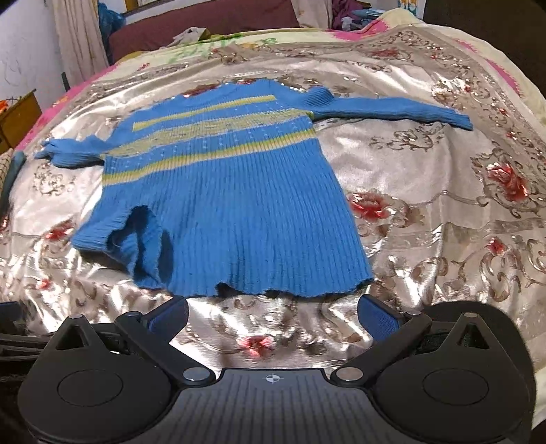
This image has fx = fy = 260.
Depth check: is the surface at [201, 344] in front of the blue sweater located at [221, 210] from the camera's point of view? (Y/N)
Y
Depth comparison between the surface at [452, 84] and the surface at [167, 21]: which is farther? Reply in plain English.
I think the surface at [167, 21].
Which object has the greater depth, the surface at [197, 359] or the surface at [252, 76]? Reply in plain English.
Probably the surface at [252, 76].
